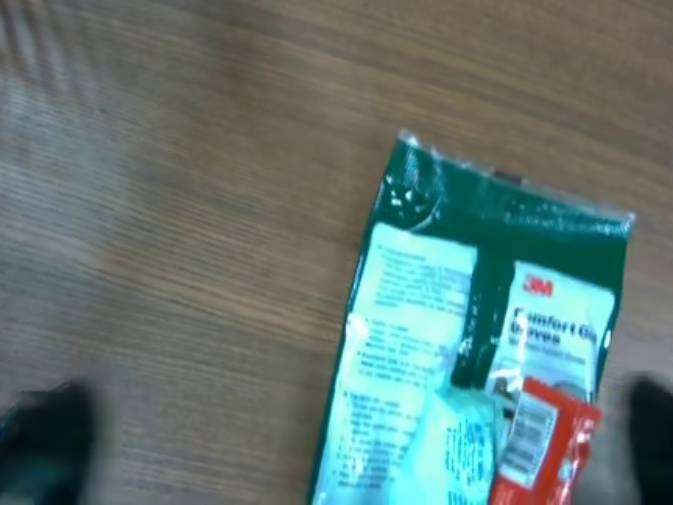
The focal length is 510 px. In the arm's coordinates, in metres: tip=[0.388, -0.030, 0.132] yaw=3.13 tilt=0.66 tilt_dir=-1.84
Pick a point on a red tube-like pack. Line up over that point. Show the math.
Red tube-like pack: at (544, 443)
Going straight down, the gripper lands at: (309, 351)
Offset right in the picture ≈ 0.087 m
Offset up in the picture ≈ -0.033 m
Picture right, in the arm's axes = (cos(yaw), sin(yaw)) = (cos(3.13), sin(3.13)) = (-1.000, 0.012)
Picture up, in the arm's axes = (-sin(yaw), cos(yaw)) = (-0.012, -1.000)
Move = offset right × picture right + offset up × picture up = 0.087 × (-1.000, 0.012) + (-0.033) × (-0.012, -1.000) = (-0.087, 0.034) m
New position = tip + move = (0.388, -0.030) + (-0.087, 0.034) = (0.301, 0.004) m
Distance to move = √((-0.087)² + 0.034²) = 0.093 m
Lined up before moving (within 0.02 m)? 0.093 ≥ 0.02, so no
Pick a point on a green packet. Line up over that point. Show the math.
Green packet: at (482, 318)
Going straight down, the gripper lands at: (309, 351)
Offset right in the picture ≈ 0.079 m
Offset up in the picture ≈ 0.015 m
Picture right, in the arm's axes = (cos(yaw), sin(yaw)) = (cos(3.13), sin(3.13)) = (-1.000, 0.012)
Picture up, in the arm's axes = (-sin(yaw), cos(yaw)) = (-0.012, -1.000)
Move = offset right × picture right + offset up × picture up = 0.079 × (-1.000, 0.012) + 0.015 × (-0.012, -1.000) = (-0.079, -0.014) m
New position = tip + move = (0.388, -0.030) + (-0.079, -0.014) = (0.309, -0.044) m
Distance to move = √((-0.079)² + (-0.014)²) = 0.080 m
Lined up before moving (within 0.02 m)? 0.080 ≥ 0.02, so no
